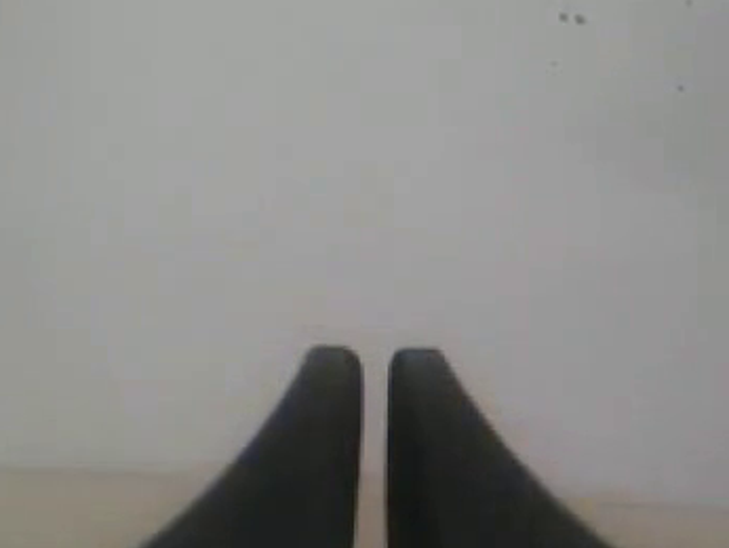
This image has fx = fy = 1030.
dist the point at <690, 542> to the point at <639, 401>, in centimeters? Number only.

8.8

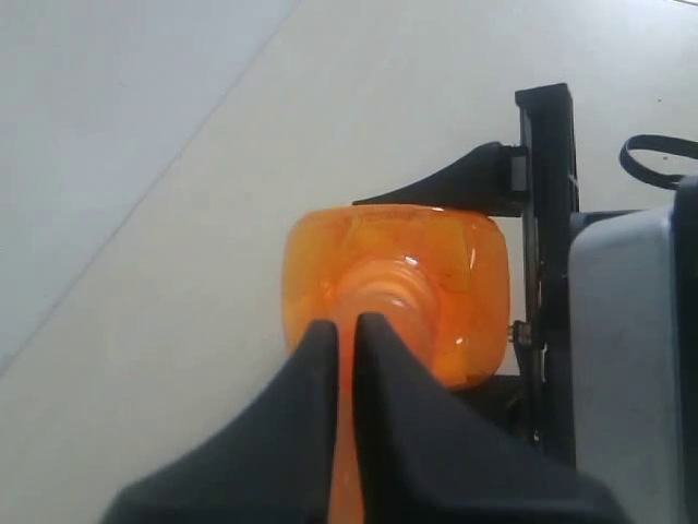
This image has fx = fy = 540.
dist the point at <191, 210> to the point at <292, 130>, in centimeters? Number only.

11.2

